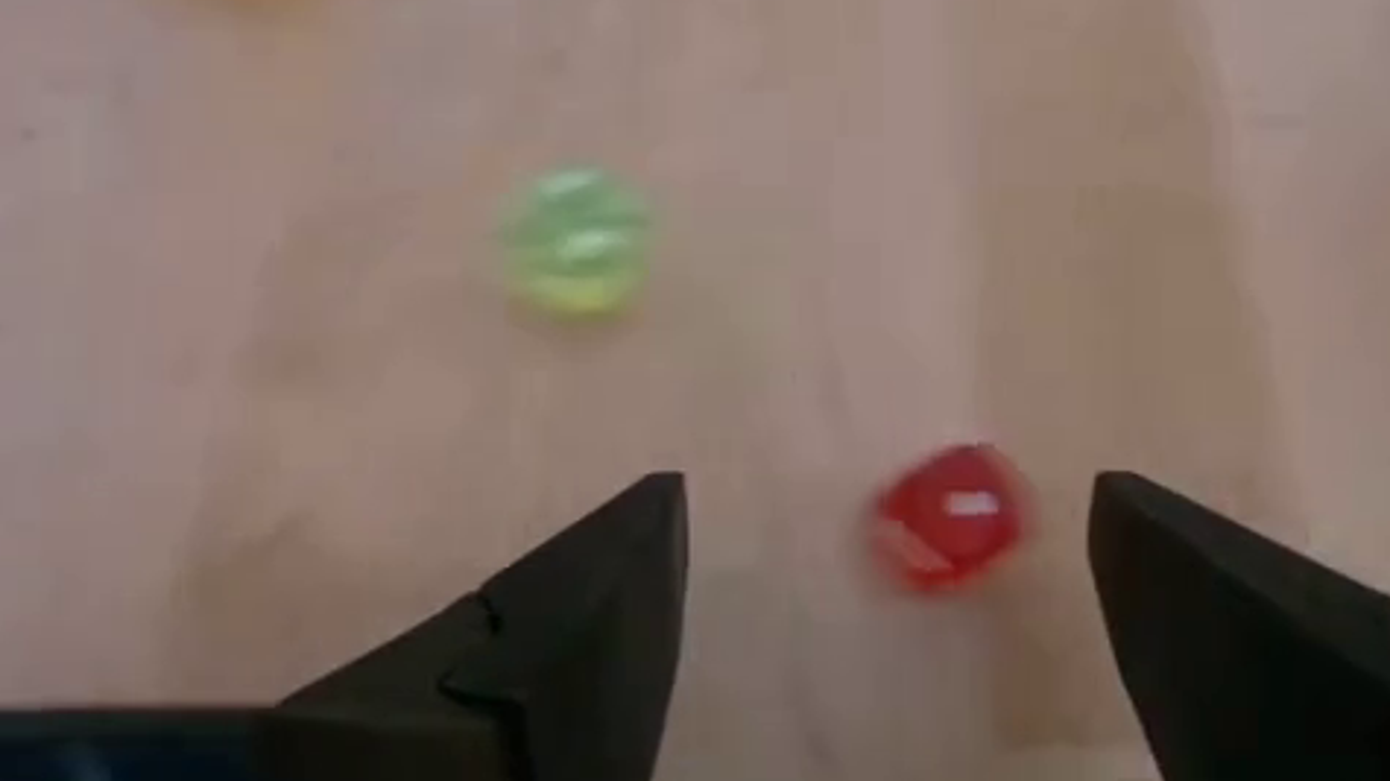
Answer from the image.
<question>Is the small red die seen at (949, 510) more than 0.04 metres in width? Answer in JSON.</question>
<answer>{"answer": false}</answer>
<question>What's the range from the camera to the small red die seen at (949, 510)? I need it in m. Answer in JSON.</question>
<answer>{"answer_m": 0.113}</answer>
